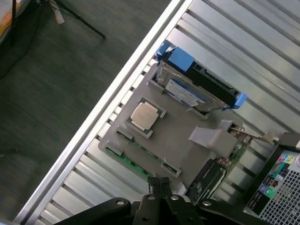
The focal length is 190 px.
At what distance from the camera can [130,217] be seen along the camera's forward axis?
0.10m

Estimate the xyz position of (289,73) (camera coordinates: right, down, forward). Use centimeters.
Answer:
(29.0, -8.5, 37.9)

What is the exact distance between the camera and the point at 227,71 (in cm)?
37.8

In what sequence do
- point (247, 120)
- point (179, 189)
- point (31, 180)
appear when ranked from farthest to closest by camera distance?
1. point (31, 180)
2. point (247, 120)
3. point (179, 189)

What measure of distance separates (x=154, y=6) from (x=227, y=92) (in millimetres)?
1254

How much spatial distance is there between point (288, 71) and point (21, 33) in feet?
4.95

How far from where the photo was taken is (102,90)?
47.92 inches

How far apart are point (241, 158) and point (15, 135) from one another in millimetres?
1356

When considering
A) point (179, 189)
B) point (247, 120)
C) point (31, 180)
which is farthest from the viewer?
point (31, 180)

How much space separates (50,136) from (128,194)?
1027 millimetres

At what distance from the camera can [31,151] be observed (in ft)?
3.92

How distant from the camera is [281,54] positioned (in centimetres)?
38.0

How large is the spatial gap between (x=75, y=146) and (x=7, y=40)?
4.293 ft

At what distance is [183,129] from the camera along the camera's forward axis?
366 millimetres

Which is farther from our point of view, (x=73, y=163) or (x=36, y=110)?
(x=36, y=110)

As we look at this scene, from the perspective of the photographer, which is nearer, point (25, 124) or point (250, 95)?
point (250, 95)

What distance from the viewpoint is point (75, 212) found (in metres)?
0.37

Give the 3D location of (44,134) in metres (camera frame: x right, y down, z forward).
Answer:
(-0.690, 0.132, 1.200)

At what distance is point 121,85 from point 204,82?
20.7cm

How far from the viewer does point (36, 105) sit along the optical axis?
3.969ft

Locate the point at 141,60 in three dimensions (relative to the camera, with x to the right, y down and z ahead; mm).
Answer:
(-17, -112, 384)

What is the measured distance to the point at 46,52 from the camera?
1228 mm
